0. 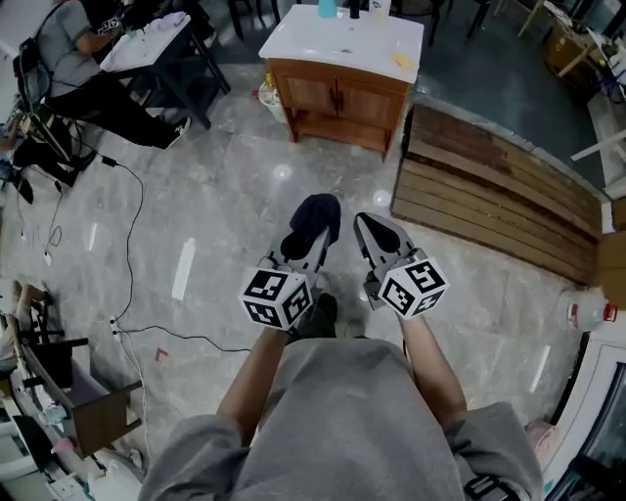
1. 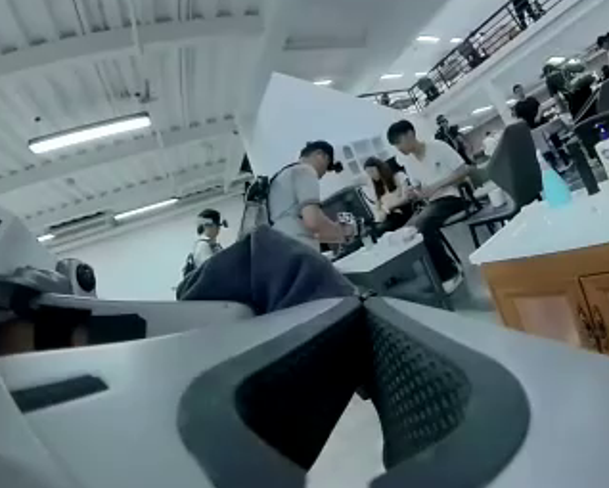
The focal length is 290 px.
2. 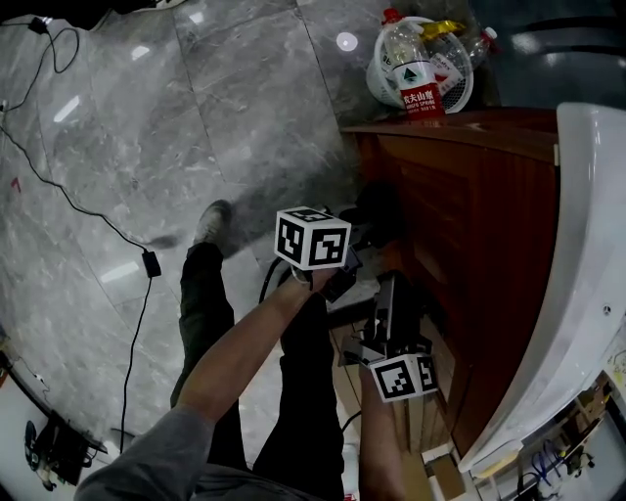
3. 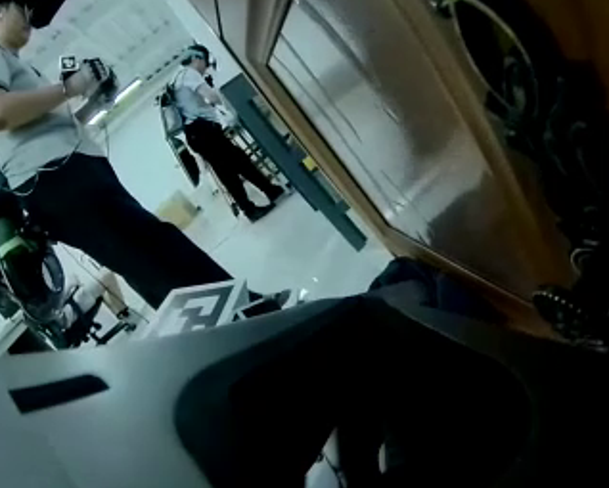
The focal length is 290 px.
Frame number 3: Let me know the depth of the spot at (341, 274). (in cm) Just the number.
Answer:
108.4
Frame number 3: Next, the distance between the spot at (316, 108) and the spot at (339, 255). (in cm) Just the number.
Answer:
101.9
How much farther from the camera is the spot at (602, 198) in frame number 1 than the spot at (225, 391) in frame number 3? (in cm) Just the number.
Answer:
49.4
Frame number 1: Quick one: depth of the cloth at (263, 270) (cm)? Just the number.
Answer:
14.9
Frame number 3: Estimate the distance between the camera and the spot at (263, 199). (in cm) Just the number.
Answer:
259.5
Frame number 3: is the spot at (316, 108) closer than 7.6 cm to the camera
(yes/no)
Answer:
no
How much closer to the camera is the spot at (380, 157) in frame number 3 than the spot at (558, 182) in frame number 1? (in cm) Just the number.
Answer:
54.3
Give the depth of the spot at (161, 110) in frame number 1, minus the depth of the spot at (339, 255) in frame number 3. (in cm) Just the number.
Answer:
185.3
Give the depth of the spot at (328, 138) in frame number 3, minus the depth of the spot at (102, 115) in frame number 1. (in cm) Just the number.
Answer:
-247.8
